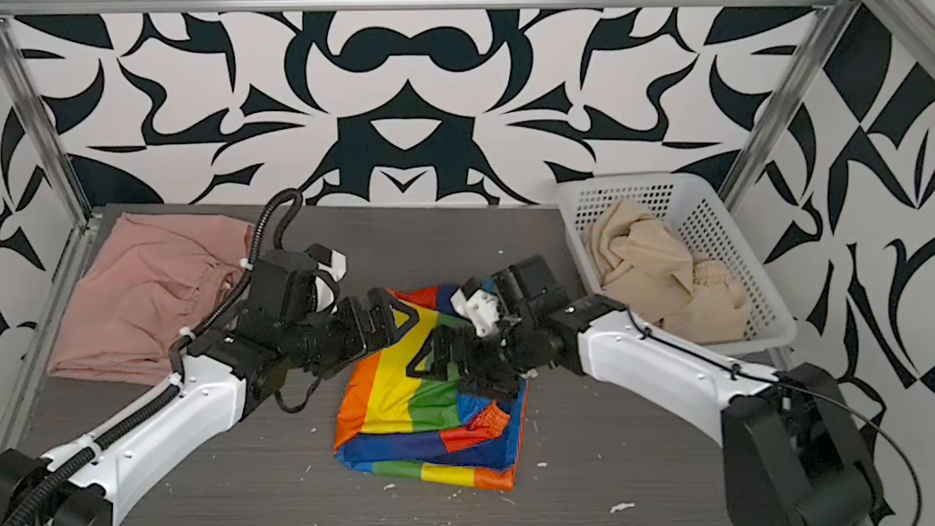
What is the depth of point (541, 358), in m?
0.718
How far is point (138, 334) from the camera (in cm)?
101.9
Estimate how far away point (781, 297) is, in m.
0.991
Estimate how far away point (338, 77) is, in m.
1.092
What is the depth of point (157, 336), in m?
1.027
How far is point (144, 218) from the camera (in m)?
1.206
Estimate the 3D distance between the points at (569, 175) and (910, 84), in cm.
49.4
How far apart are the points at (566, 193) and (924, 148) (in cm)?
47.4
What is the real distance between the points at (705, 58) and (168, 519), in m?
1.046
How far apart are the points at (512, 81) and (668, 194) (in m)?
0.342
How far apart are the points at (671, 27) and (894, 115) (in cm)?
31.5
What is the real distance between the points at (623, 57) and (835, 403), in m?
0.713
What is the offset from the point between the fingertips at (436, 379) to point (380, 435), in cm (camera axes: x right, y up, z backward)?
-7.4, -7.7, -0.6
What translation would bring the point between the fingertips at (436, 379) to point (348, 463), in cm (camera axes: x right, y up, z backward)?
-11.8, -11.7, -1.8
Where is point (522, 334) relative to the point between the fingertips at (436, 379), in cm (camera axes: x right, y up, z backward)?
8.8, 7.0, 12.5
